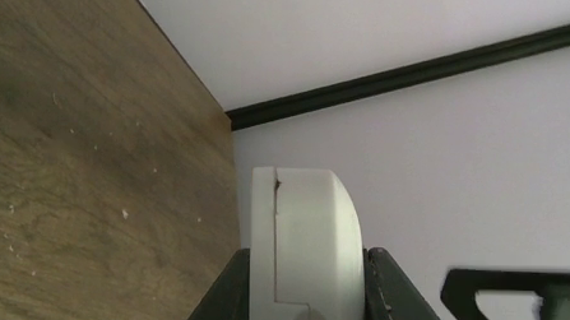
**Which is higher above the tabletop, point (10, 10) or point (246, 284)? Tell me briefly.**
Point (246, 284) is higher.

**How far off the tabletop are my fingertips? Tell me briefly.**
The tips are 223 mm up.

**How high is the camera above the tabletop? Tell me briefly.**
It's 243 mm up.

